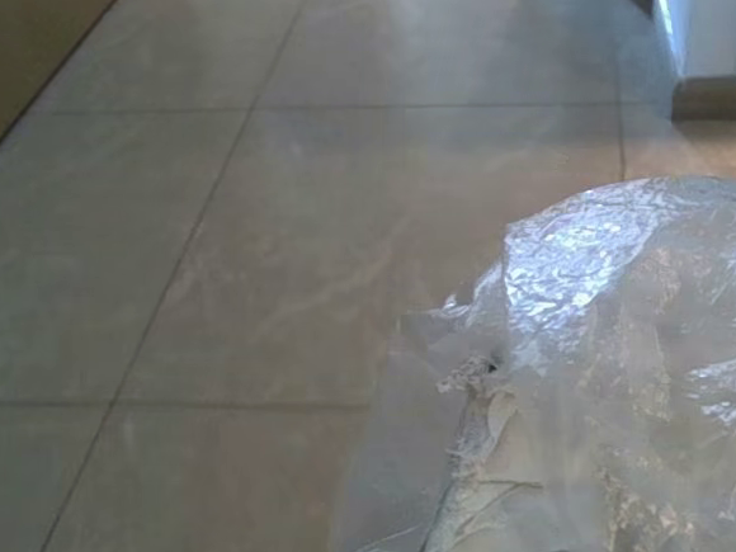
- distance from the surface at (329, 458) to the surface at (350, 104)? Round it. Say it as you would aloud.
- Two feet.
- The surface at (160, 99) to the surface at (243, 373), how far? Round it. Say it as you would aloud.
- Two feet.
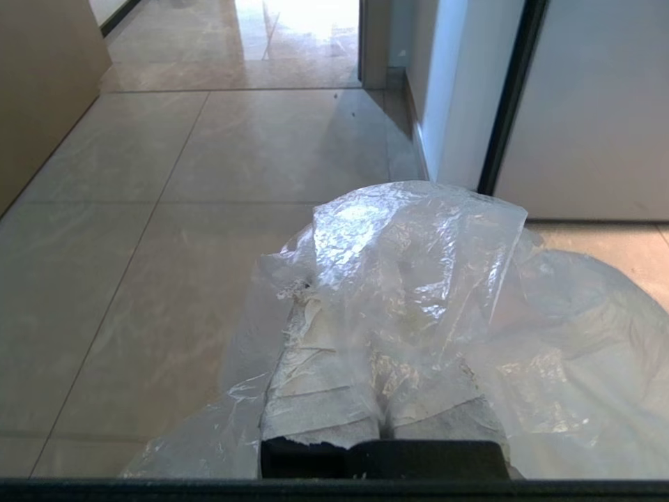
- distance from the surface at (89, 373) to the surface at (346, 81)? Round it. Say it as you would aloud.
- Four feet.
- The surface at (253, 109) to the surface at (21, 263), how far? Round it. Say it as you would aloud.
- Three feet.
